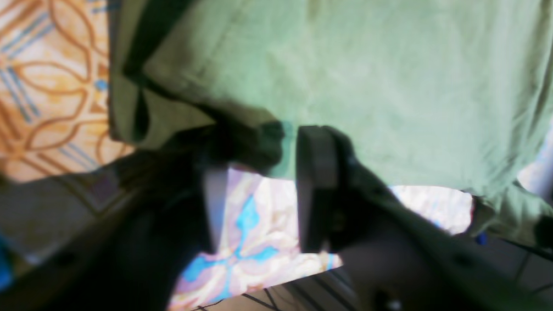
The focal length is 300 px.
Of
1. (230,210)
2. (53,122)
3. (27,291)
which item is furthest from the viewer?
(230,210)

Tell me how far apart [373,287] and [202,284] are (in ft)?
0.237

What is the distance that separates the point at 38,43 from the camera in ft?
0.214

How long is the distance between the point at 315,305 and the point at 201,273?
28.1 centimetres

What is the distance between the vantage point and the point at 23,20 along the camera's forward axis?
6.2 centimetres

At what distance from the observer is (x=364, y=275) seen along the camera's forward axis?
8.3 cm

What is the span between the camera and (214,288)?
12.7 cm

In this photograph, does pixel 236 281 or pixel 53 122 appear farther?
pixel 236 281

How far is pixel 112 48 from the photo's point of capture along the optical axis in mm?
76

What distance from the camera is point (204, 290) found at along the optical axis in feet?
0.402

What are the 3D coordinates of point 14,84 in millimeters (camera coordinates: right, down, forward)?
(-58, -16, 65)

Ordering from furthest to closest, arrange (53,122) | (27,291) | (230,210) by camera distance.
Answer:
(230,210), (53,122), (27,291)

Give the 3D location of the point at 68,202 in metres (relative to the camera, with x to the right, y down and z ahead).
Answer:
(-0.056, 0.013, 0.079)

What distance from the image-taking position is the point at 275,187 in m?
0.128

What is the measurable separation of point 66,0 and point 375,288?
4.01 inches

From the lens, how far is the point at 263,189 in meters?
0.124

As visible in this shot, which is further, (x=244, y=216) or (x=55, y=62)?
(x=244, y=216)

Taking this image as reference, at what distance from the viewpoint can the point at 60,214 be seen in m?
0.078

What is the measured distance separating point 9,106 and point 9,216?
28 millimetres

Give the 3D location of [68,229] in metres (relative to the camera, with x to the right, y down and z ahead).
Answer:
(-0.057, 0.020, 0.079)

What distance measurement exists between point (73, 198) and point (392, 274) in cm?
8.5

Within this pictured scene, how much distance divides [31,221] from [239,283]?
8.8 cm

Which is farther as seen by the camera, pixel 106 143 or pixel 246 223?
pixel 246 223
